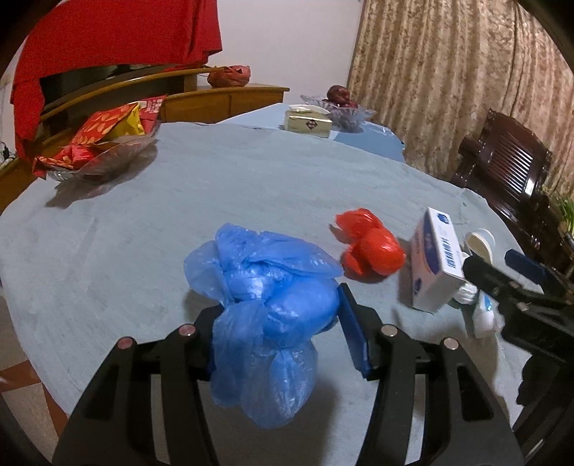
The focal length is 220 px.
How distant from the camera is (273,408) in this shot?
0.227 feet

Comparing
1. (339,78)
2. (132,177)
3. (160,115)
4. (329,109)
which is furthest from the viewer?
(339,78)

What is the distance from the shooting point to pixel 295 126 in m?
0.52

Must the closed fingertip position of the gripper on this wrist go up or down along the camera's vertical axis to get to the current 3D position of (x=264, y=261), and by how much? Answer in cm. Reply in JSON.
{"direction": "up", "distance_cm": 2.2}

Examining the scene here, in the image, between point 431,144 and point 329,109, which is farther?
point 431,144

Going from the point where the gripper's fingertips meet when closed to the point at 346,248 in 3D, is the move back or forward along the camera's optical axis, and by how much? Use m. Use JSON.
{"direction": "forward", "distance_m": 0.102}

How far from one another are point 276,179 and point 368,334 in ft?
0.95

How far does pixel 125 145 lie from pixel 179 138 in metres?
0.23

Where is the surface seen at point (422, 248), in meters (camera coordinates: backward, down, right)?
(-0.200, 0.014, 0.138)

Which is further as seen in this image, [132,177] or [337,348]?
[132,177]

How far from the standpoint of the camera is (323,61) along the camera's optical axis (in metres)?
1.66

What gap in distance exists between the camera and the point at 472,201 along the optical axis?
1.256 feet

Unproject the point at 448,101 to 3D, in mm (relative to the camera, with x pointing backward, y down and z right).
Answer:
(-1358, -1239, 1473)

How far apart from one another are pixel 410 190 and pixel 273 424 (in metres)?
0.42

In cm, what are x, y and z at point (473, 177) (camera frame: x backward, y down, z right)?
(-97.6, -36.1, 113.5)

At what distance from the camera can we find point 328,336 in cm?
15.6

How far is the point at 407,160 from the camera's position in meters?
1.96

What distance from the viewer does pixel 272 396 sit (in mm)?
71

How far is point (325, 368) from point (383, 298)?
0.09 m

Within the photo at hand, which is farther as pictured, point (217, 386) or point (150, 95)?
point (150, 95)

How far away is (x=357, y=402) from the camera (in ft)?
0.38

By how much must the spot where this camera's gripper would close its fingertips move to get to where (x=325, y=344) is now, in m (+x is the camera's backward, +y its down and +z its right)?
(-0.020, 0.048, 0.028)

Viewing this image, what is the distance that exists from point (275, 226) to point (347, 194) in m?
0.14

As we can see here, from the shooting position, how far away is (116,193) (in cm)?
26.8

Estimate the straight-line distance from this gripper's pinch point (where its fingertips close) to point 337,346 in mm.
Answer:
65

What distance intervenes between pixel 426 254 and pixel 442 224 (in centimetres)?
4.2

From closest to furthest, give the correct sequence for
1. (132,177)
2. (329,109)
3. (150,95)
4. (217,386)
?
(217,386)
(132,177)
(329,109)
(150,95)
